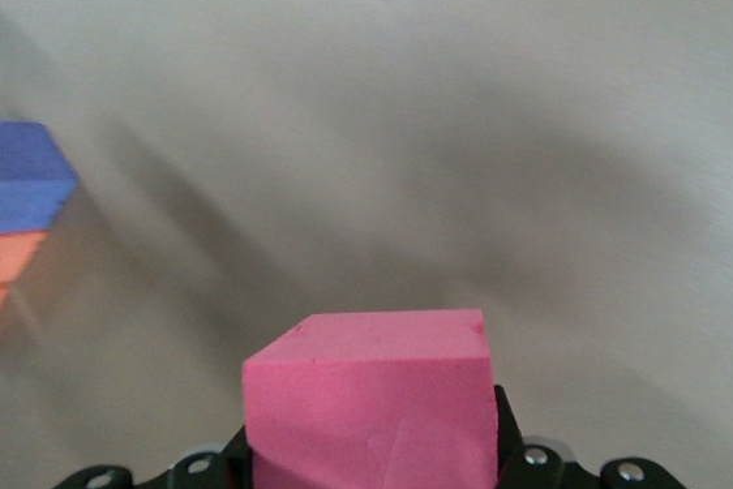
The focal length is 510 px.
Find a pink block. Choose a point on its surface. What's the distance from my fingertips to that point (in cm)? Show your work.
Where the fingertips would meet: pixel (387, 406), depth ≈ 16.4 cm
Pink block: pixel (369, 408), depth ≈ 11.6 cm
Forward = object depth - fingertip depth = 11.6 - 16.4 = -4.8 cm
Right of the fingertips ≈ -0.1 cm
Down from the fingertips ≈ -1.7 cm
Straight-line distance = √(forward² + right² + down²) = √((-4.8)² + (-0.1)² + (-1.7)²) = 5.1 cm
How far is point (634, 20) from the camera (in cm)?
21.9
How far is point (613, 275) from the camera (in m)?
0.23
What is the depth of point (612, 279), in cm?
23.1
